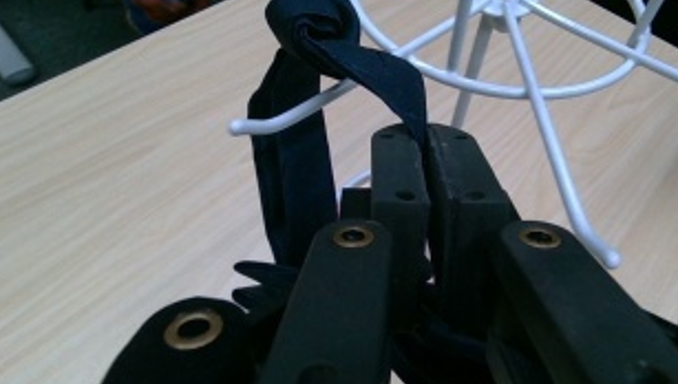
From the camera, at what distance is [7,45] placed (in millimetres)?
1284

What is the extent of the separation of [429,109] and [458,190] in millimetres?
328

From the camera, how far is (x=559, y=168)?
0.106 metres

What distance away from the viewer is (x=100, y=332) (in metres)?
0.293

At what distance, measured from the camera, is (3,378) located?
0.914ft

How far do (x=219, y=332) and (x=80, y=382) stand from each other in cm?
26.1

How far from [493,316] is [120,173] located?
0.329 m

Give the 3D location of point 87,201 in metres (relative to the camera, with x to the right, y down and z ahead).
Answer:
(-0.169, 0.006, 0.341)

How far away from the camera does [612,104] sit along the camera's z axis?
41.5cm

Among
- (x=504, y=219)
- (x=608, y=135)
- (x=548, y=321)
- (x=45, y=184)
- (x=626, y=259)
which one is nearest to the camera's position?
(x=548, y=321)

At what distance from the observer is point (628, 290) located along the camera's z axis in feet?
1.031

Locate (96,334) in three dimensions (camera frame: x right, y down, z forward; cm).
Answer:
(-13.8, 8.1, 29.2)

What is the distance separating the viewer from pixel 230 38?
442 millimetres

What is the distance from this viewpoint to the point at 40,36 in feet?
4.393

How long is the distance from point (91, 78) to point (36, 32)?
3.857ft

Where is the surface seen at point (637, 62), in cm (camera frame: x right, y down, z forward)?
(9.0, -3.9, 13.4)

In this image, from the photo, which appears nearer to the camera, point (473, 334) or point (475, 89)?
point (473, 334)

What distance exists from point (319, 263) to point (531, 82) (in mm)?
87

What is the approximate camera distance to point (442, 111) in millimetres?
400

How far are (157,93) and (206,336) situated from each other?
1.229 feet

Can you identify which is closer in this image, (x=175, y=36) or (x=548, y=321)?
(x=548, y=321)

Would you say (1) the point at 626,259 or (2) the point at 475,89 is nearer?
(2) the point at 475,89

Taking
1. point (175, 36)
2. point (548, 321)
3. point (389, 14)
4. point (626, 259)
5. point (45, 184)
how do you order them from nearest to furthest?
point (548, 321) < point (626, 259) < point (45, 184) < point (175, 36) < point (389, 14)
